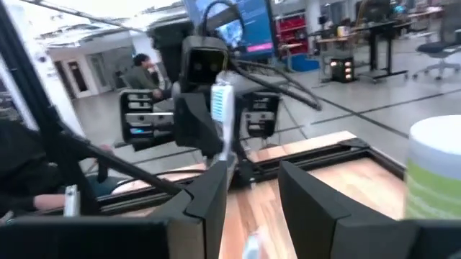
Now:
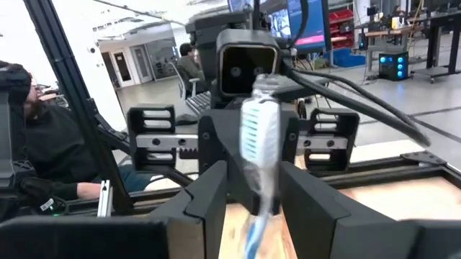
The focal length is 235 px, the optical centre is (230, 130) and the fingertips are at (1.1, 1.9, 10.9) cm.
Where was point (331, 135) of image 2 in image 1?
[264, 111]
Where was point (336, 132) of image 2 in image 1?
[267, 109]
